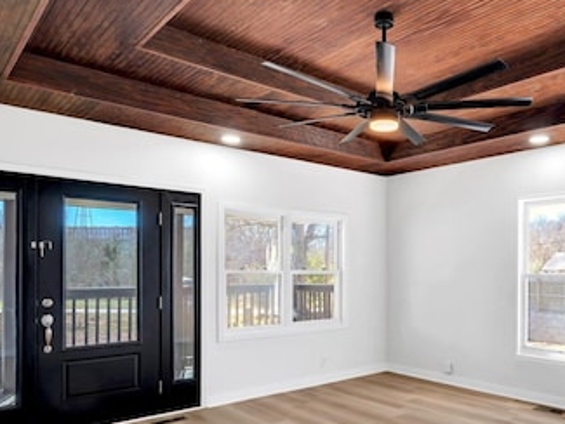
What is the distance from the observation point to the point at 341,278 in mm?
6430

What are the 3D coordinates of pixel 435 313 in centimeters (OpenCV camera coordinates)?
(193, 128, 604)

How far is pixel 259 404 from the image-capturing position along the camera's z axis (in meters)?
5.24

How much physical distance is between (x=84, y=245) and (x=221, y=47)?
86.7 inches

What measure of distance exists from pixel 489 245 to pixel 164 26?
3.91m

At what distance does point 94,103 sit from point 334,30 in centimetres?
206

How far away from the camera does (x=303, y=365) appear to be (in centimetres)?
593

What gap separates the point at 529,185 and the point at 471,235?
0.91m

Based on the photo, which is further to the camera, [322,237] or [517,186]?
[322,237]

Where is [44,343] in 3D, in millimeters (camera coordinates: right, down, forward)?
(-1948, 1131, 4605)

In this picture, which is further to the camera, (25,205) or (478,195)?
(478,195)

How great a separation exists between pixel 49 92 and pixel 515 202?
4.41 m

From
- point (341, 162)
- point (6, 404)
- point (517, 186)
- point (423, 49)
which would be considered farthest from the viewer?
point (341, 162)

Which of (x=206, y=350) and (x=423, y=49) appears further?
(x=206, y=350)

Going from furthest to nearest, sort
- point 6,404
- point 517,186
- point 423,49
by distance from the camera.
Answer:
point 517,186 > point 6,404 > point 423,49

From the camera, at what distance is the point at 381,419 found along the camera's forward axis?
14.6ft

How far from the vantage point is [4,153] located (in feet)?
15.1

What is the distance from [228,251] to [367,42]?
2846 millimetres

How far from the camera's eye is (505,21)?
10.4ft

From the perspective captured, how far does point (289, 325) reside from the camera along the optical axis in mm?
5909

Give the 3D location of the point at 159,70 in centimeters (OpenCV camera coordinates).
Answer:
(-89, -105, 423)

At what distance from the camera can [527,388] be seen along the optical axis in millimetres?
4857

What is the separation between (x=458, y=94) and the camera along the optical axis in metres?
4.27
